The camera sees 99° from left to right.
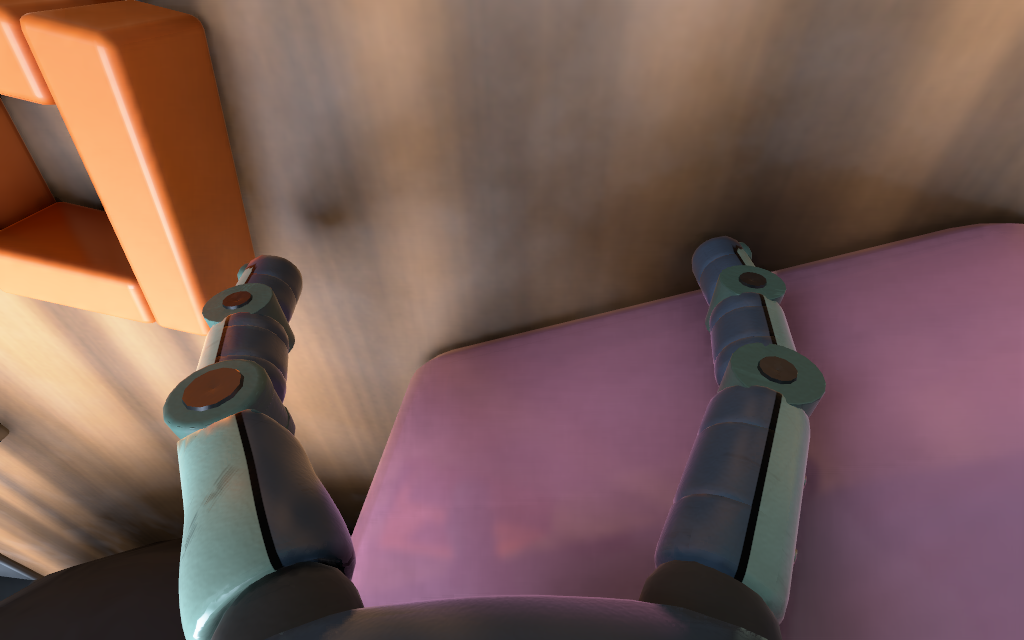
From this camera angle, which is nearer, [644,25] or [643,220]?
[644,25]

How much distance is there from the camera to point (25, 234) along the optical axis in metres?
0.09

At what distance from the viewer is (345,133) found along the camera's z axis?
8.7 centimetres

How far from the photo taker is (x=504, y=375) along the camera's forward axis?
0.334ft

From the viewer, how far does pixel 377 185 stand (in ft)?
0.31

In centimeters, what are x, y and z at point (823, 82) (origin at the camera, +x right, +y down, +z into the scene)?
(5.2, -3.9, 7.2)

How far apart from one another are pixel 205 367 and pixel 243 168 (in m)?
0.05

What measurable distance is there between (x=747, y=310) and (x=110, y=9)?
0.11m

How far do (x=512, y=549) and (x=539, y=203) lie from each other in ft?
0.21

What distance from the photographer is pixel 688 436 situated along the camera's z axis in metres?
0.07

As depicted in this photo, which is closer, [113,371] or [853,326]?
[853,326]

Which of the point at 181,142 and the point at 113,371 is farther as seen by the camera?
the point at 113,371

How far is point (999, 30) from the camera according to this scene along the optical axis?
66 millimetres

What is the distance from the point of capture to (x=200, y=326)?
0.315 ft

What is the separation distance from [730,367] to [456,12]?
70 mm

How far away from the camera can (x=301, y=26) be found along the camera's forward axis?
75 mm

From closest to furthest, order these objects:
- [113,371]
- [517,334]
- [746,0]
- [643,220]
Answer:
1. [746,0]
2. [643,220]
3. [517,334]
4. [113,371]

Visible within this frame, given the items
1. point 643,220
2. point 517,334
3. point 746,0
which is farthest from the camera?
point 517,334

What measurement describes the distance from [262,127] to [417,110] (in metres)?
0.03

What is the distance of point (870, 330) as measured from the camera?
2.87 inches

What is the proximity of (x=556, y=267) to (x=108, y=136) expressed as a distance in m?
0.08

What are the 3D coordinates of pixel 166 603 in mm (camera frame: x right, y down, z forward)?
(-116, 95, 146)

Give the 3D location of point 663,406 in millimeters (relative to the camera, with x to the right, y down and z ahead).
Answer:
(27, 16, 78)
